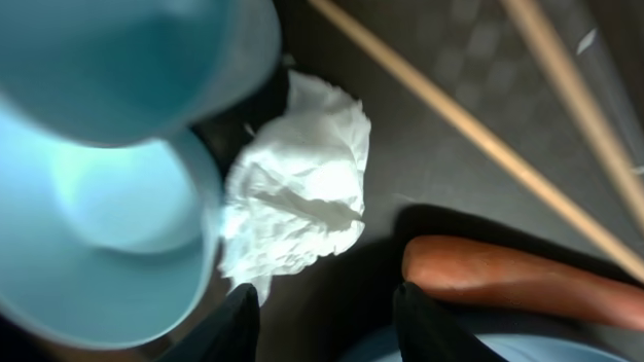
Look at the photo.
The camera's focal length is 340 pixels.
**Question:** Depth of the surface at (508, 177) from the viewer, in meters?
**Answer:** 0.158m

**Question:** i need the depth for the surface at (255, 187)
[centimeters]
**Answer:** 12.7cm

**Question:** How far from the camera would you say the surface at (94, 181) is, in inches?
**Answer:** 7.1in

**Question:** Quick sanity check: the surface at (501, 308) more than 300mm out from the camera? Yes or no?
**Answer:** no

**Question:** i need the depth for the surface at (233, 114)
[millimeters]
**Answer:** 164mm

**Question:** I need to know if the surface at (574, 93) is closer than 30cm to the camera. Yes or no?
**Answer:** yes

